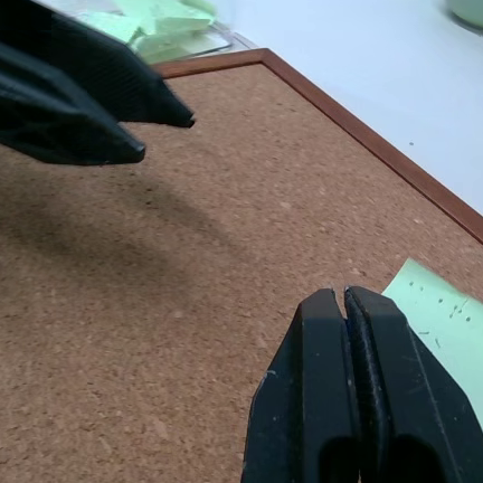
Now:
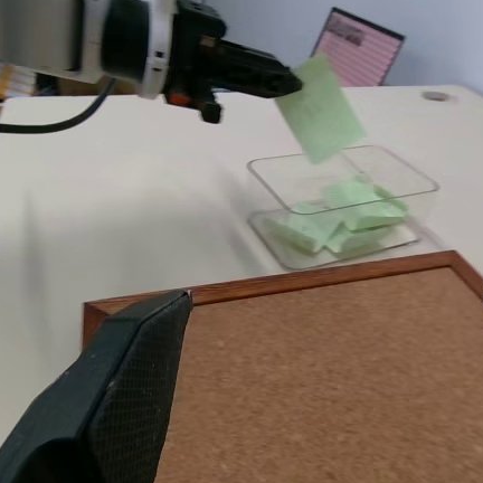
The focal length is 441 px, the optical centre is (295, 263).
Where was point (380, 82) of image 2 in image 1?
out of view
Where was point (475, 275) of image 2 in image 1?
[289, 68]
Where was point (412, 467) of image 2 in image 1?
[217, 228]
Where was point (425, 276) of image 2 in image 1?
[235, 72]
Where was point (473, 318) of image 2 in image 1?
[284, 104]
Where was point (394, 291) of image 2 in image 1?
[200, 86]
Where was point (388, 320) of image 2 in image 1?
[193, 111]
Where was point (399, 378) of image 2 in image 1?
[205, 158]
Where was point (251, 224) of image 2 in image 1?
hidden
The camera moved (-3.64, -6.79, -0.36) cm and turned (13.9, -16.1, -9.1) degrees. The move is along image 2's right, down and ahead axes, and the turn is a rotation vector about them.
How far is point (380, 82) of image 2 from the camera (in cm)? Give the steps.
In image 1: out of view, so can't triangulate
Depth by eye ~ 97.0 cm
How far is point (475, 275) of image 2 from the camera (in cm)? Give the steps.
In image 1: (289, 68)
Lens distortion: small
Without the rotation = (289, 68) rotated by (-13.9, 16.1, 9.1) degrees = (434, 191)
Parallax in y = 191 - 275 = -84 px
Pixels from centre = 191 - 263 = -72 px
Depth = (focal length * move down - pixels from centre * move ahead) / parallax = (441 * (-6.79) - (-72) * (-0.36)) / (-84) = (-2994.39 - 25.92) / (-84) = -3020.31 / (-84) = 36.0 cm
